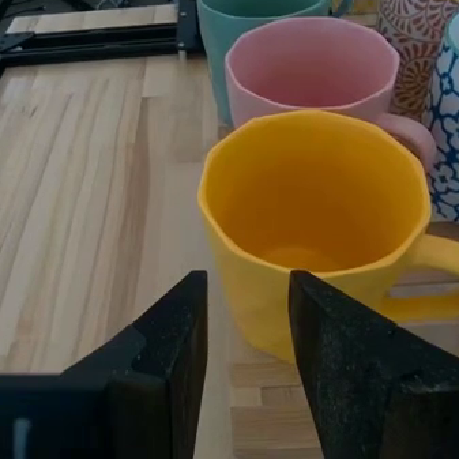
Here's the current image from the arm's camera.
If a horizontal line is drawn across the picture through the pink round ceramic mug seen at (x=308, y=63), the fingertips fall below it.
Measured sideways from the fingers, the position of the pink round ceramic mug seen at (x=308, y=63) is 4.4 cm to the right.
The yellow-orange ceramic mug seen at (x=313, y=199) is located 12.5 cm from the end effector's fingertips.
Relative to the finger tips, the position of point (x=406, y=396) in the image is lower.
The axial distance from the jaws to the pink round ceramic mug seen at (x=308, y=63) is 17.9 cm.
